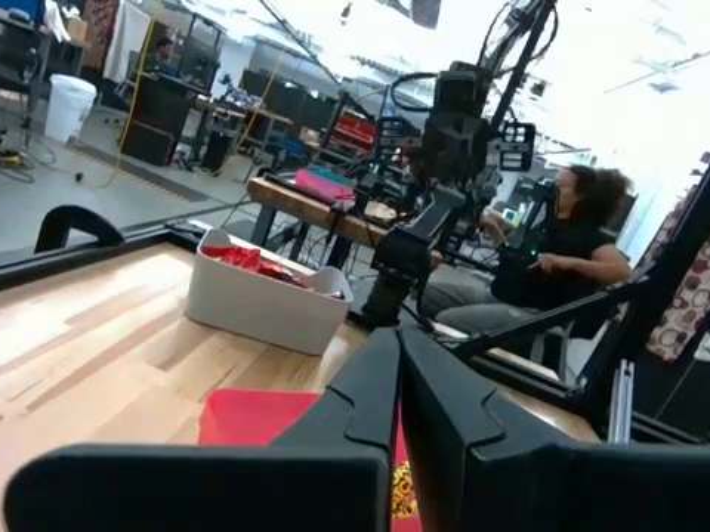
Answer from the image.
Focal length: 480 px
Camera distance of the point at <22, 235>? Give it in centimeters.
approx. 258.5 centimeters
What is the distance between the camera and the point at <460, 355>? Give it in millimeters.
approx. 754 millimeters
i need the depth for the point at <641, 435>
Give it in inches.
approx. 29.2 inches
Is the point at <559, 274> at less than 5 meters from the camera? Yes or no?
yes
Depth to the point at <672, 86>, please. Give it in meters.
approx. 4.358 meters
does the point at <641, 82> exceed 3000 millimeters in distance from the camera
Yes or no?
yes
